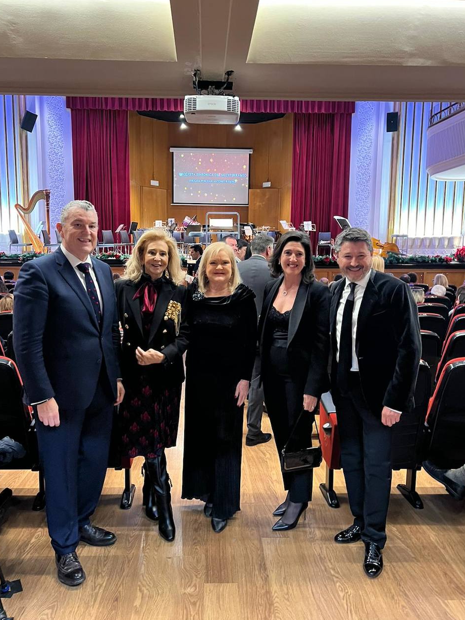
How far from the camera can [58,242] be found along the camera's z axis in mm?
14595

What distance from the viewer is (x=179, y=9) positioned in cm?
281

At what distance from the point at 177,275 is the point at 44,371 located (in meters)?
0.81

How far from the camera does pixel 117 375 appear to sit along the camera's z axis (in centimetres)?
233

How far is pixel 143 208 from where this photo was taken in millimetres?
16818

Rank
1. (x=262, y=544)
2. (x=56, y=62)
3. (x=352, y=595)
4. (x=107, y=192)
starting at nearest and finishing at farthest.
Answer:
(x=352, y=595)
(x=262, y=544)
(x=56, y=62)
(x=107, y=192)

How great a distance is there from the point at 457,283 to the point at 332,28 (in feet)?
33.2

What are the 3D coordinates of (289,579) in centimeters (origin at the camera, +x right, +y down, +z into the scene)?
(26, 121, 220)

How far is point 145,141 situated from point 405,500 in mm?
16060

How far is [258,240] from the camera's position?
4.08 m

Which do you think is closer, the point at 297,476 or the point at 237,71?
the point at 297,476

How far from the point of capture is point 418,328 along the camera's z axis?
85.5 inches

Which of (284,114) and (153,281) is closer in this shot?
(153,281)

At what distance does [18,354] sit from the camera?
199 centimetres

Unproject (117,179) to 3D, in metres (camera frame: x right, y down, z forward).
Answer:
(-3.74, -4.23, 16.01)

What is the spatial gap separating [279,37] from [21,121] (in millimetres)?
12448

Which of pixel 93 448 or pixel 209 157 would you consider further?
pixel 209 157

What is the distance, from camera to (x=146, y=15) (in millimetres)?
3315

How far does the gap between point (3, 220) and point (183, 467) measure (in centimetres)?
1295

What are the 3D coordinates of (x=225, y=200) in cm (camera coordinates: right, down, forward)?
(-25, -389, 1753)

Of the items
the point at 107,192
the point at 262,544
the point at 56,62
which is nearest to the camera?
the point at 262,544

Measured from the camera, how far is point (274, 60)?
3.58 meters

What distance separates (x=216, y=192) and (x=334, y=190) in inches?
160
